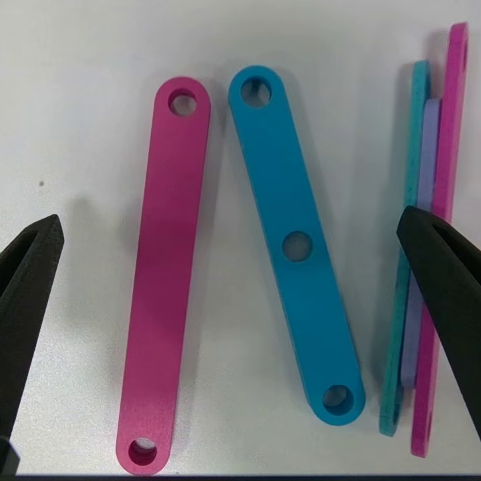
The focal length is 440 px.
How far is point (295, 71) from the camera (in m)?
0.14
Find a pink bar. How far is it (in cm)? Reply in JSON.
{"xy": [180, 132], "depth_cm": 13.8}
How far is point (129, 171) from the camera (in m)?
0.14
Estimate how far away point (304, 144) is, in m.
0.14
